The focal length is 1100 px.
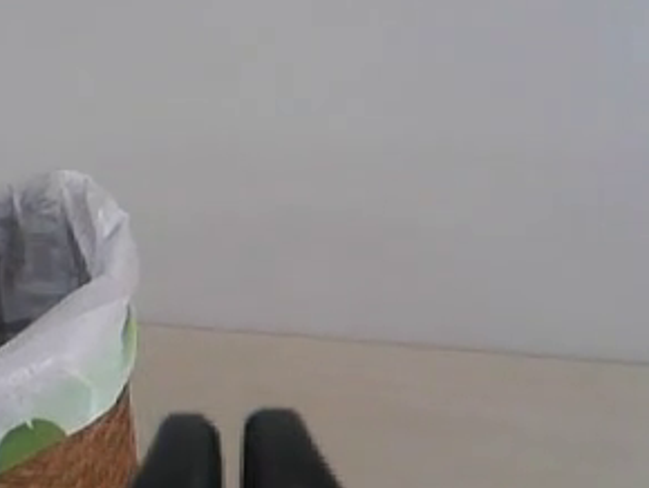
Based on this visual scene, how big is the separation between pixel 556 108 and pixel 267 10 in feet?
0.69

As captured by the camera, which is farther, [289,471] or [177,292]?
[177,292]

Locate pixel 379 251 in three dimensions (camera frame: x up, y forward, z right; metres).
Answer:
(-0.006, 0.869, 0.043)

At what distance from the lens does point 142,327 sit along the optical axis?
101.7cm

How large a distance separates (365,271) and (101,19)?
28.7cm

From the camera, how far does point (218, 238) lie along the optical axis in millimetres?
920

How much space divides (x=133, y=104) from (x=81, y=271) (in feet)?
0.75

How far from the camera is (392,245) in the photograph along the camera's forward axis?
2.829ft

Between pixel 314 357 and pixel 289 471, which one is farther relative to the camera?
pixel 314 357

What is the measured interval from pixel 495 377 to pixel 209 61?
33.0 cm

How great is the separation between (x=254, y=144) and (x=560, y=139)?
0.23m

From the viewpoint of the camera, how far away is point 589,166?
76.9 cm

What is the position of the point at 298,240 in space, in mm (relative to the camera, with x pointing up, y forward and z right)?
(3, 891, -21)

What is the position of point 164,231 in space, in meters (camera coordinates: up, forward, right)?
(0.010, 0.936, -0.137)

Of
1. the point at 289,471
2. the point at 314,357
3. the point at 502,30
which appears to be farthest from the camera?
the point at 314,357

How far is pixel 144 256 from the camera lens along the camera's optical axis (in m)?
0.96

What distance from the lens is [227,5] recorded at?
31.07 inches

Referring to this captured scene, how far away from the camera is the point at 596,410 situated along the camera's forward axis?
0.82 meters

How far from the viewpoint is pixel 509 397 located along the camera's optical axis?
0.85 m

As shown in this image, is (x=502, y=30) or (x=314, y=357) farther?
(x=314, y=357)

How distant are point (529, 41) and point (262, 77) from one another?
19.8 centimetres

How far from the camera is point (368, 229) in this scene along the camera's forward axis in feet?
2.83

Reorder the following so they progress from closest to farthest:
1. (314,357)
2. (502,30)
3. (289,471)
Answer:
(289,471), (502,30), (314,357)
